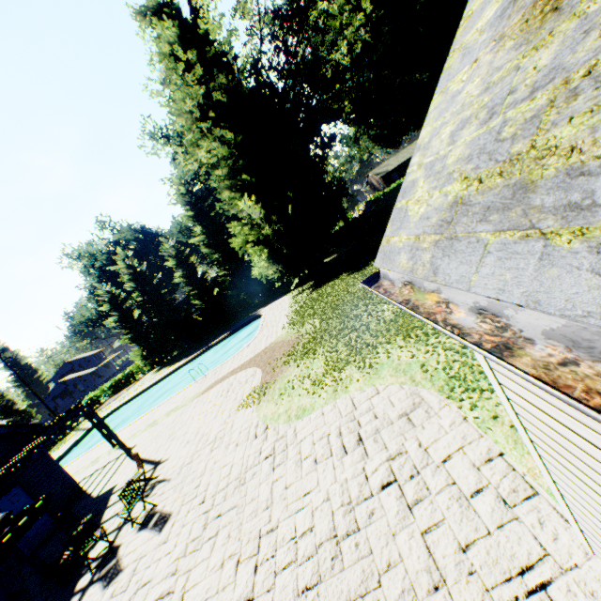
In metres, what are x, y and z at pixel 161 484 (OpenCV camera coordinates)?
(-4.44, 5.89, 9.63)

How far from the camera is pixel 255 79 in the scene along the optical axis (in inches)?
765

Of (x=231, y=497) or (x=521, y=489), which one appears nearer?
(x=521, y=489)

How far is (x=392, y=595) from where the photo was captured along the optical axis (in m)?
3.59

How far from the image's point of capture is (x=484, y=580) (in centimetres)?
323

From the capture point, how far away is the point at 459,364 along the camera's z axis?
20.7 feet

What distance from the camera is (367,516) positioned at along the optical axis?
463cm

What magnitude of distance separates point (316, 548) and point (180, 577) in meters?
3.16

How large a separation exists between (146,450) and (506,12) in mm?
16470

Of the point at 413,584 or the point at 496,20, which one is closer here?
the point at 496,20

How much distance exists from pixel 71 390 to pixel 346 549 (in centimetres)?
8683

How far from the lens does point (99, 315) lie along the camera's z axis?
51094 mm

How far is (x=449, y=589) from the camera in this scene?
3340mm

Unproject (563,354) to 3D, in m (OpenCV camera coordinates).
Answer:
(0.96, 0.20, 1.09)

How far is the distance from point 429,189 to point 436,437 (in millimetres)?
4521

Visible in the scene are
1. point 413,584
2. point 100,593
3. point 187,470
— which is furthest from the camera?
point 187,470

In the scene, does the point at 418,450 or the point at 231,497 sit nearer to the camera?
the point at 418,450

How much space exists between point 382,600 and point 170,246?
36828mm

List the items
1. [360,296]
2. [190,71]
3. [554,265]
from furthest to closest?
1. [190,71]
2. [360,296]
3. [554,265]

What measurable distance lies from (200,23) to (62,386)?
79.3 metres

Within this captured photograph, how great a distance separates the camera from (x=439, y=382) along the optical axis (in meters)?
6.27

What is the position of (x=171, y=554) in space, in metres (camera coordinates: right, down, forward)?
(-2.79, 5.49, 6.49)

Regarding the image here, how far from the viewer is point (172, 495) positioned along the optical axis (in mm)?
8641
